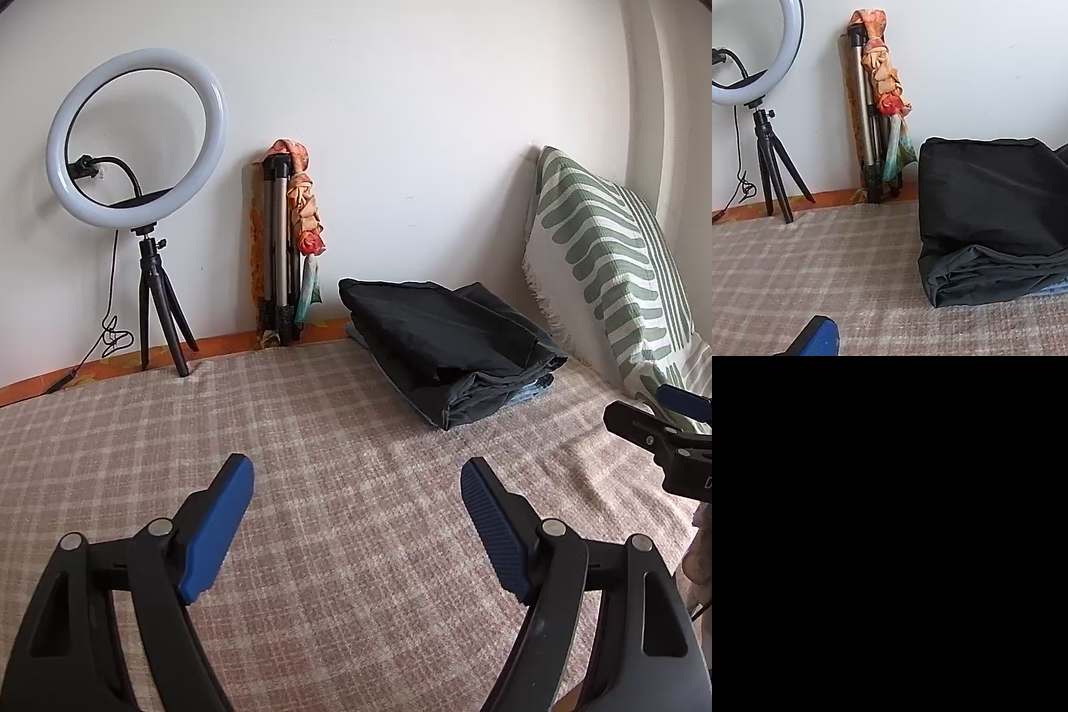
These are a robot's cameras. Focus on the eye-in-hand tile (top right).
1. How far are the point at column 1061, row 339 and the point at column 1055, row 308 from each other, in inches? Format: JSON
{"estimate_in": 1.6}
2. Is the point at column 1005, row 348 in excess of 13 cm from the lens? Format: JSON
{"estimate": true}
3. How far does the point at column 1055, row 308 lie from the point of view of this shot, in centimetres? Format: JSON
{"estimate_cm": 28.4}
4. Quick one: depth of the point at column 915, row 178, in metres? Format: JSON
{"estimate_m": 0.627}
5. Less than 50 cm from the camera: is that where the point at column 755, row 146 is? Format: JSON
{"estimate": false}
